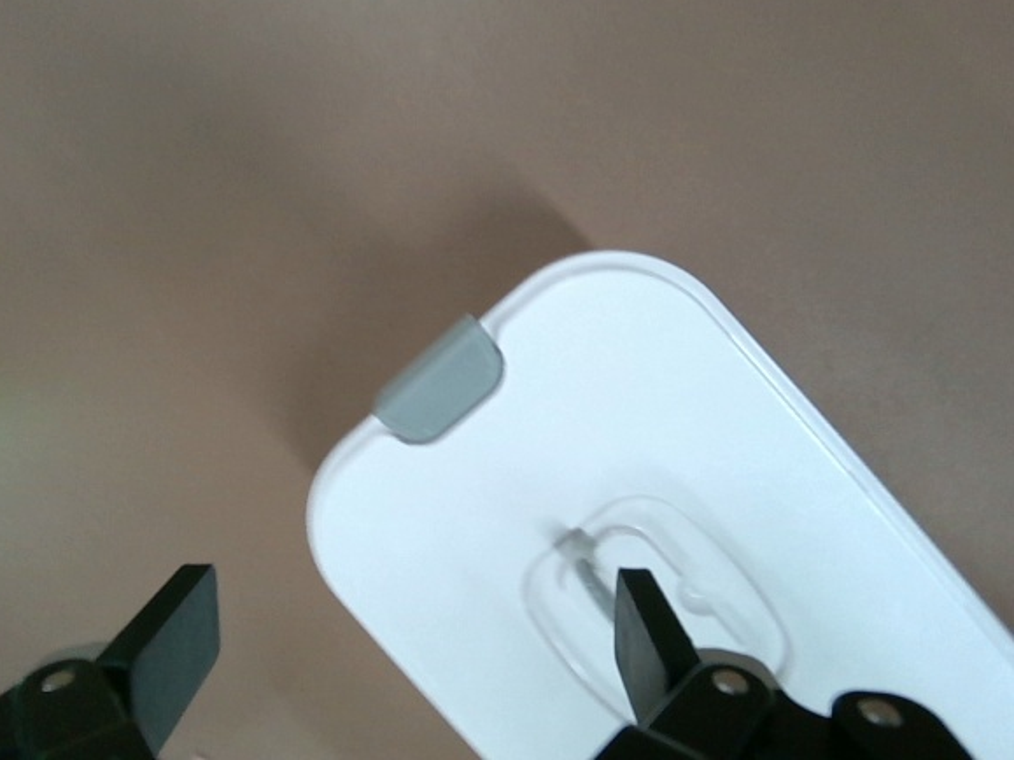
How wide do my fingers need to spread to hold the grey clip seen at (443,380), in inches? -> 1.4 in
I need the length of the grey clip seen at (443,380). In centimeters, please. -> It comes to about 6.6 cm.
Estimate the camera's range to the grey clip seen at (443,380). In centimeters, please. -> Maybe 31.1 cm.
